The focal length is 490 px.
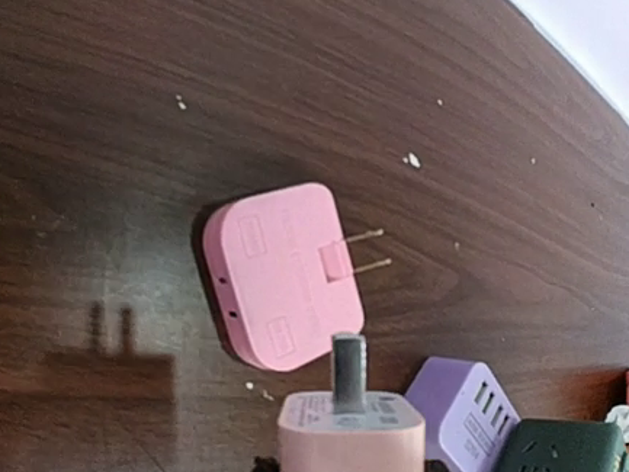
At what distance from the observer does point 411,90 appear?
258 millimetres

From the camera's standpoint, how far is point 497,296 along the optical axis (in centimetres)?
28.9

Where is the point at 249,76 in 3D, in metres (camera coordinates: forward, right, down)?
(0.196, -0.028, -0.067)

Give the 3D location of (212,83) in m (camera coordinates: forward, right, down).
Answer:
(0.186, -0.041, -0.060)

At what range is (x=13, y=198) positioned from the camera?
13.8 centimetres

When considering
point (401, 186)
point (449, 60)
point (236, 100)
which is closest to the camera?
point (236, 100)

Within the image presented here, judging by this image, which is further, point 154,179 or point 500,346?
point 500,346

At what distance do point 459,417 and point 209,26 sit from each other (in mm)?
205

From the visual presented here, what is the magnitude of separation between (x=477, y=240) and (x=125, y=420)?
216 mm

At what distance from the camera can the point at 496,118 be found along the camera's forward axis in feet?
1.017

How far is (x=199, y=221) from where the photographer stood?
178 millimetres

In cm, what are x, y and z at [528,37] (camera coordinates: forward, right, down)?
(36.1, 17.8, -16.8)

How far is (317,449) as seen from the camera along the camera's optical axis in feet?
0.252

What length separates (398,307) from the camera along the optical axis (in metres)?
0.235

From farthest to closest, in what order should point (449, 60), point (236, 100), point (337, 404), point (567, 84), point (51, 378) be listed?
point (567, 84) > point (449, 60) > point (236, 100) > point (51, 378) > point (337, 404)

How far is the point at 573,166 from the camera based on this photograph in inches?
15.06

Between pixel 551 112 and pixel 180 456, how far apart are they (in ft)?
1.217

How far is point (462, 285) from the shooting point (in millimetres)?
267

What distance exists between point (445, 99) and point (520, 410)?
210mm

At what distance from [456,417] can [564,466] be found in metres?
0.060

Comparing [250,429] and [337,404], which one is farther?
[250,429]

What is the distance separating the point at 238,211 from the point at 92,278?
0.183 feet
